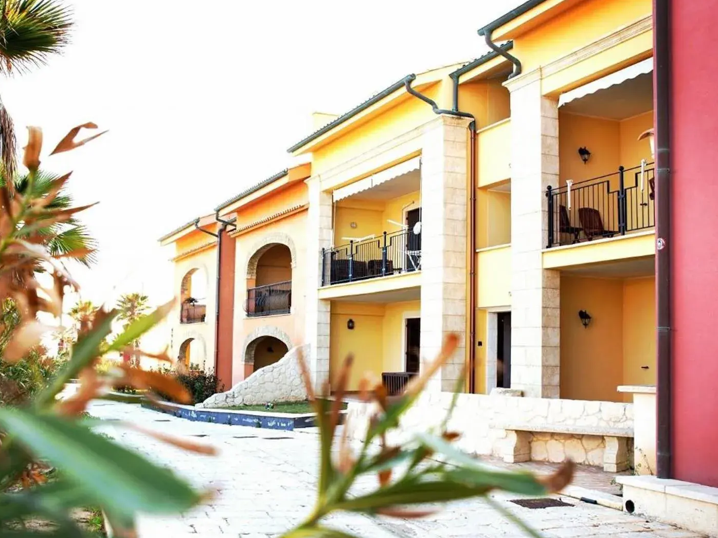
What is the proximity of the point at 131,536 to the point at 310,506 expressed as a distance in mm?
7446

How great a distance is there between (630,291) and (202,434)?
8.24 m

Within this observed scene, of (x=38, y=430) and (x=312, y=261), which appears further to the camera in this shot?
(x=312, y=261)

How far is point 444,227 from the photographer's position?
48.0ft

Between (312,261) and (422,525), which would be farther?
(312,261)

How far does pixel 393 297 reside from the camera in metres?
18.2

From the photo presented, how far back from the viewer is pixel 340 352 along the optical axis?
19039 millimetres

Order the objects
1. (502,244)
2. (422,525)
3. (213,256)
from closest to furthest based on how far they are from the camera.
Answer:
(422,525) < (502,244) < (213,256)

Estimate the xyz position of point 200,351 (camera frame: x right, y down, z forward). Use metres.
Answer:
(-5.44, 2.83, 25.26)

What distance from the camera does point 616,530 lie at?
6489 millimetres

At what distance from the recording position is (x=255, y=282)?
906 inches

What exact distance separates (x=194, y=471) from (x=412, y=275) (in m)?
7.66

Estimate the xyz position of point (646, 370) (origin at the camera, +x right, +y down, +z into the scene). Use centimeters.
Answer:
(510, 181, 1352)

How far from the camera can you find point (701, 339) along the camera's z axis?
287 inches

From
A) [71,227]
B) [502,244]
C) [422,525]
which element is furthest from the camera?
[502,244]

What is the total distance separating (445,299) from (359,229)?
6.04 meters

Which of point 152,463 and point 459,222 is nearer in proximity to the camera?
point 152,463

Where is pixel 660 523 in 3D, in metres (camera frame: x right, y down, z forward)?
(2.71, 2.30, 6.81)

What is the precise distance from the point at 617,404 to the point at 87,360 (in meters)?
9.77

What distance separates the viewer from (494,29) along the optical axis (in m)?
13.2

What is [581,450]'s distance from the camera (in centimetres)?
1012

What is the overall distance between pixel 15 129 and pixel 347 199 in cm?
1081

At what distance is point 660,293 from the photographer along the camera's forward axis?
25.0 feet
